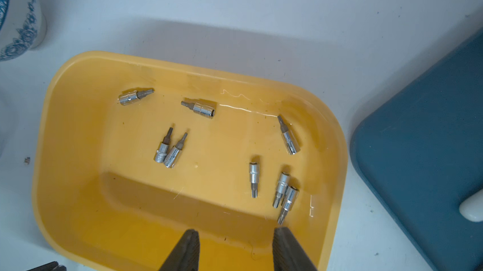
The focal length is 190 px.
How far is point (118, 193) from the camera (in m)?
0.220
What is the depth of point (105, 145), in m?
0.221
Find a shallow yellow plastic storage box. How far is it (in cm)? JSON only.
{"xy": [116, 207], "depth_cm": 21.6}
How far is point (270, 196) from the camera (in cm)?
19.7
